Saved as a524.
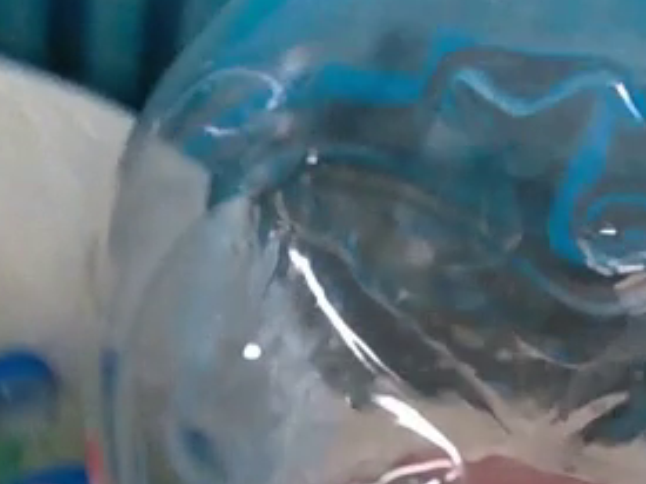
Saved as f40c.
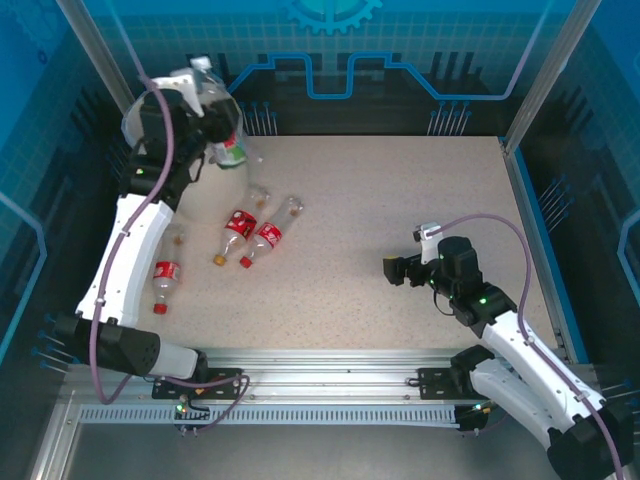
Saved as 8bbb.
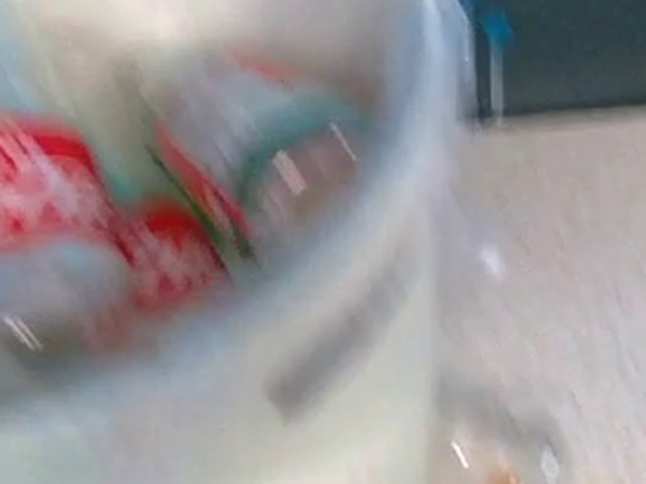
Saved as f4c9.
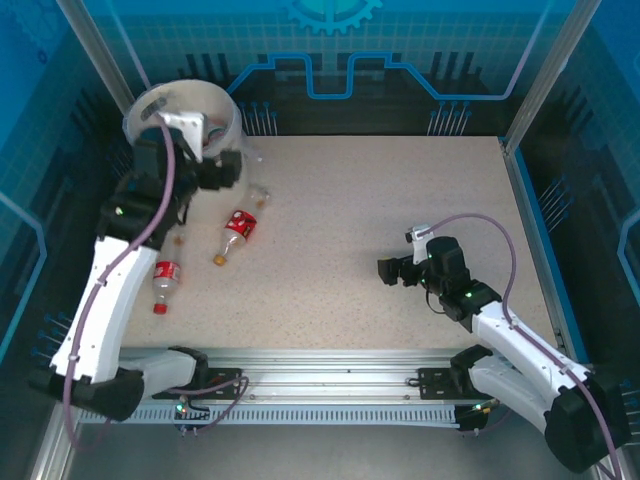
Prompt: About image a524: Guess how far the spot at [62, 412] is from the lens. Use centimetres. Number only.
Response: 40.0

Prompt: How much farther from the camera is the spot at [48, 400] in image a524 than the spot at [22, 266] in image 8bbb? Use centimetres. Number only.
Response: 9.9

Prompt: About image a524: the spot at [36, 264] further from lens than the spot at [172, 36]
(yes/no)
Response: no

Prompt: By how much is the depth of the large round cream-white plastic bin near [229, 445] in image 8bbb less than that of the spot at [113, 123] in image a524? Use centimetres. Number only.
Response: 7.3

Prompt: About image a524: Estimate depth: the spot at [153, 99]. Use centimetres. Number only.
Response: 46.0

